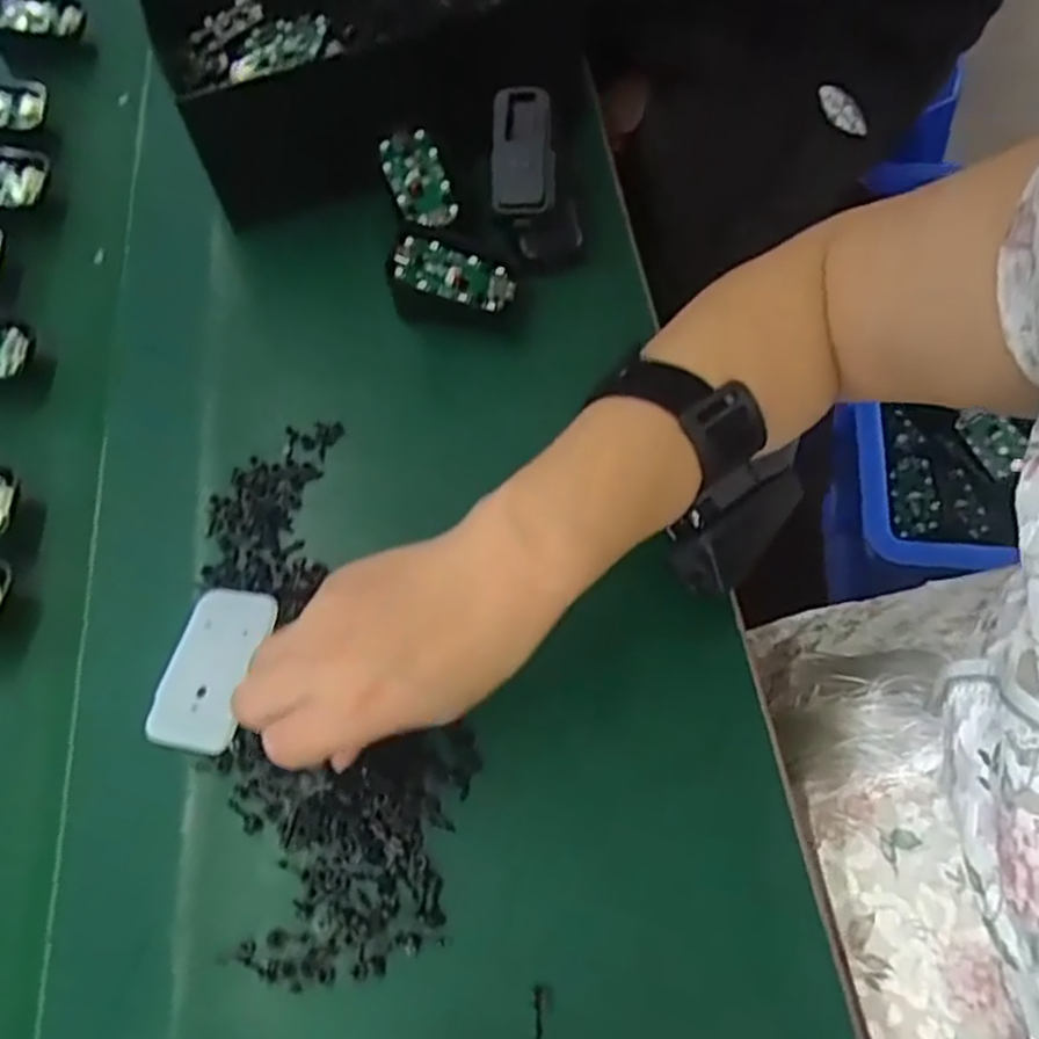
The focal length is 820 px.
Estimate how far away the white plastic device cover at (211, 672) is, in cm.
35.5
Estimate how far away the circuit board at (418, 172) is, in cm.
47.6
